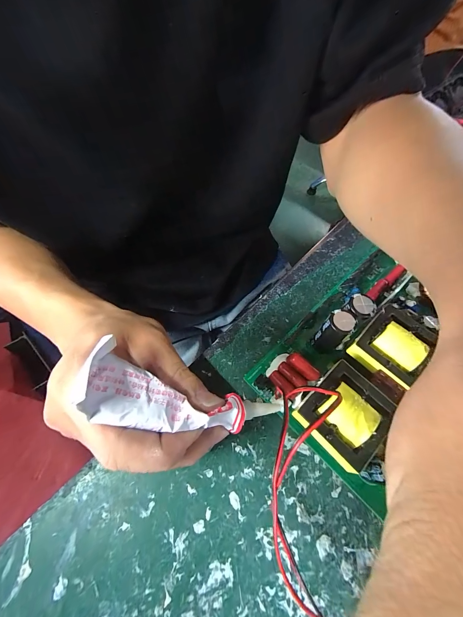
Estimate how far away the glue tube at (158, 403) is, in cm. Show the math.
Opposite edges: (98, 340), (283, 410)
True span ≈ 10.7 cm
Span in the image = √((283 - 98)² + (410 - 340)²) = 198 px
Focal length ≈ 250 px
Distance from the camera = focal length × true span / span in the image = 250 × 10.7 / 198 = 13.5 cm
